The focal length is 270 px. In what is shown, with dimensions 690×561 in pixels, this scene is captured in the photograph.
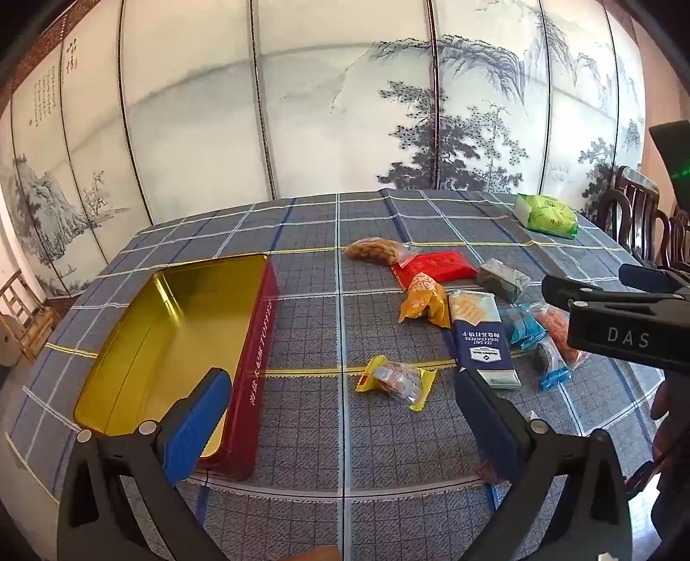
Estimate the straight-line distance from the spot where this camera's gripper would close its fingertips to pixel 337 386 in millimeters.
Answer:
97

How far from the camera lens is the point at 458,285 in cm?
31.1

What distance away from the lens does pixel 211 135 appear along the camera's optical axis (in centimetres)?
62.2

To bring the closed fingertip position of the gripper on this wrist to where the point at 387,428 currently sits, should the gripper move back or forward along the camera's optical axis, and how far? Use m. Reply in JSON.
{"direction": "forward", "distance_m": 0.052}

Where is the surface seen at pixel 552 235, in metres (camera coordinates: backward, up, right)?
(-0.417, 0.121, 0.435)

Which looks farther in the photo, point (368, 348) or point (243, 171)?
point (243, 171)

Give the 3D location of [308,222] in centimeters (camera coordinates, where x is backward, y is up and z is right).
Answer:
(-49.0, 13.5, -6.6)

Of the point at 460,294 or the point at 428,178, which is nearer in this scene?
the point at 460,294

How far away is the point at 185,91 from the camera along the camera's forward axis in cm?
51.5

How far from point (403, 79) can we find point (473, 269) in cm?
60.4

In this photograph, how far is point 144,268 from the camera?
0.421 metres

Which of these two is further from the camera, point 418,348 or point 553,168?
point 553,168

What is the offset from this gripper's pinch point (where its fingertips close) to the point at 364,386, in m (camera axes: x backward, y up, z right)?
(-0.070, -0.039, 0.017)

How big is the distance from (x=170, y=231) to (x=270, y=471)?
62.9 cm

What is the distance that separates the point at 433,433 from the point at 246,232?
18.04 inches

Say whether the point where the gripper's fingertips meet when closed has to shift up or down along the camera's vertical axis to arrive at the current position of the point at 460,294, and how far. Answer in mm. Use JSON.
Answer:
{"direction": "up", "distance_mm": 33}

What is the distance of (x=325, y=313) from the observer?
0.290 metres

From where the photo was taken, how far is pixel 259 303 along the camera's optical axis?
9.39 inches

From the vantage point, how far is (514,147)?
0.670m

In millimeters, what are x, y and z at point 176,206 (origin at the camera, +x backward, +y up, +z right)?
(-753, 301, -578)

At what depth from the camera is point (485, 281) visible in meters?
0.298

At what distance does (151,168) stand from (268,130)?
442 millimetres

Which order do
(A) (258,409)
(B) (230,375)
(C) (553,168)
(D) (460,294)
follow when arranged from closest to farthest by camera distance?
(A) (258,409) → (B) (230,375) → (D) (460,294) → (C) (553,168)

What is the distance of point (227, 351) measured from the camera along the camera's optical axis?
0.255m

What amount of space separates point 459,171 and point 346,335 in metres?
0.725

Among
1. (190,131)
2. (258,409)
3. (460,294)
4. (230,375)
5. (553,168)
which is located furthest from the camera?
(553,168)

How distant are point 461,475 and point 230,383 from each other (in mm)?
166
